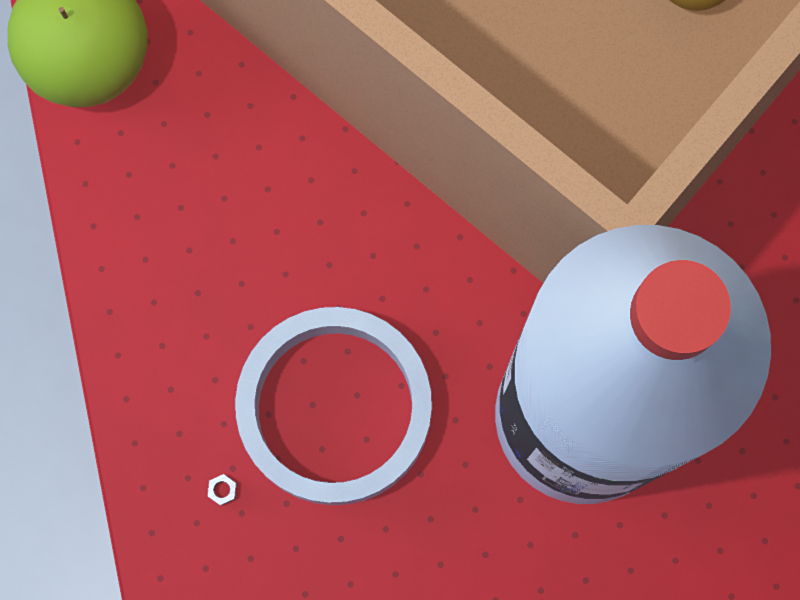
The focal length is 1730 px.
Input: How much distance separates the camera from the spot at pixel (559, 288)? Tell me briefly.
Output: 618 mm, roughly.
Input: Taking 1000 mm as the threshold, is the bottle seen at (631, 364) beyond it from the camera?
Output: no
Input: What's the camera's distance to the spot at pixel (744, 482)? Tell me briefly.
Output: About 848 mm from the camera.
Input: Is the nut seen at (218, 481) less than 480 mm out from the lens?
Output: no
Input: Give me the depth of the spot at pixel (668, 119). Answer in a sentence.
Output: I'd say 878 mm.
Input: Which of the spot at pixel (431, 426) and the spot at pixel (338, 30) is at the greater distance from the camera? Tell me briefly.
Output: the spot at pixel (431, 426)
Input: Estimate, in the real 3D scene, the distance from the nut seen at (218, 481) to the spot at pixel (338, 30). Answer in a sentence.
Output: That's roughly 236 mm.
